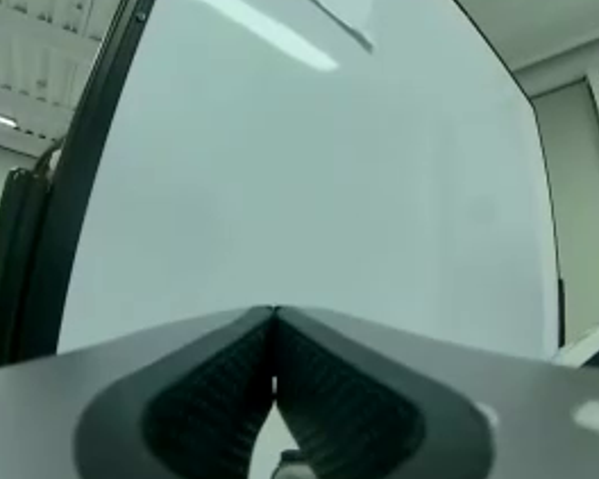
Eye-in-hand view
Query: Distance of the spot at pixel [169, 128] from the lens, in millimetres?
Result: about 182 mm
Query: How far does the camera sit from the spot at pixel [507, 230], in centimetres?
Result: about 57.4 cm
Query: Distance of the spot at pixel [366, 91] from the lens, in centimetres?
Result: about 31.3 cm
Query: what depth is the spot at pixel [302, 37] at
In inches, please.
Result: about 10.2 in
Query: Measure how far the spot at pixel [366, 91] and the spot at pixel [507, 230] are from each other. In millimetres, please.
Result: about 422 mm
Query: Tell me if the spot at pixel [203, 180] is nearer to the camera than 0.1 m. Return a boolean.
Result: false
